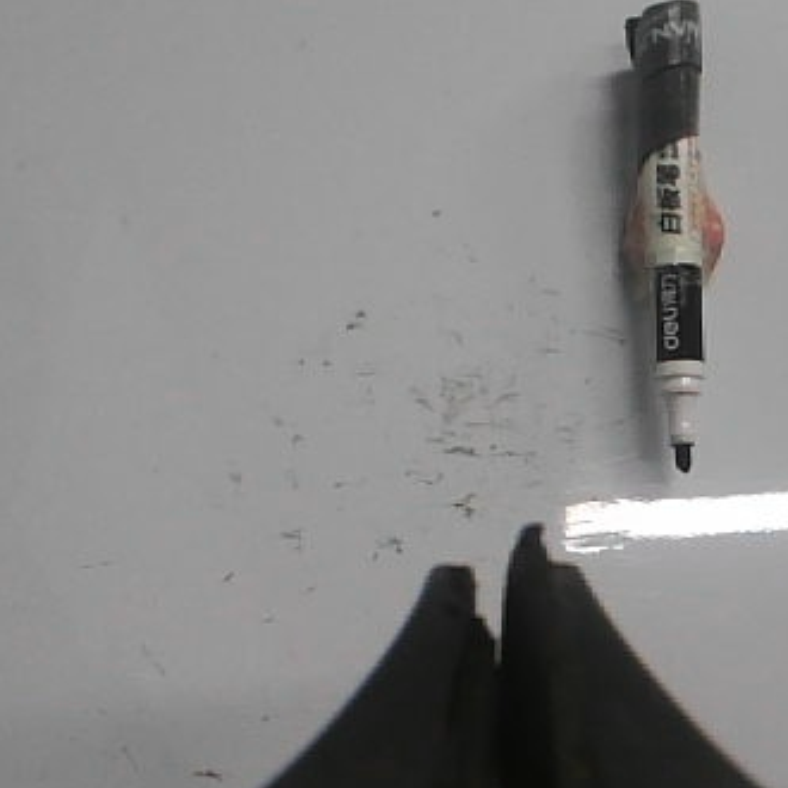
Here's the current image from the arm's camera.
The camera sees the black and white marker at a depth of 33.9 cm.
